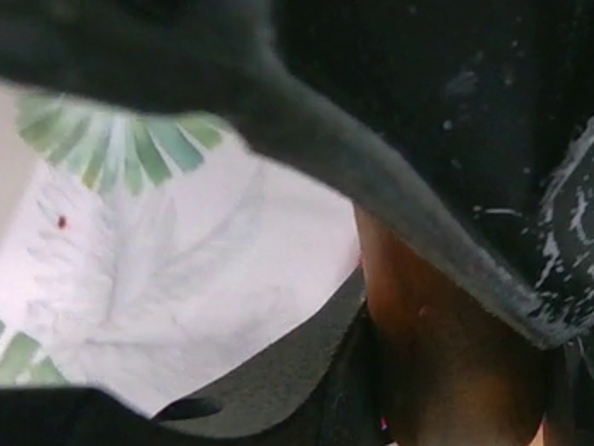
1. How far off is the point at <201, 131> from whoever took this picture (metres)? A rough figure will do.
In camera coordinates, the point at <201, 131> has a depth of 0.24 metres.
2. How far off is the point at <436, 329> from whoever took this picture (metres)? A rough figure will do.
In camera coordinates, the point at <436, 329> has a depth of 0.10 metres.
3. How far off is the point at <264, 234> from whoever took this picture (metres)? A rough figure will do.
In camera coordinates, the point at <264, 234> has a depth of 0.23 metres.
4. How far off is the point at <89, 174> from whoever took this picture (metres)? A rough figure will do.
In camera coordinates, the point at <89, 174> has a depth of 0.24 metres.
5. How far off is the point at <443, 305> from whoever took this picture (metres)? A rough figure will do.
In camera coordinates, the point at <443, 305> has a depth of 0.10 metres.
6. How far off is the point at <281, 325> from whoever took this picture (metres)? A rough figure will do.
In camera coordinates, the point at <281, 325> has a depth of 0.22 metres.
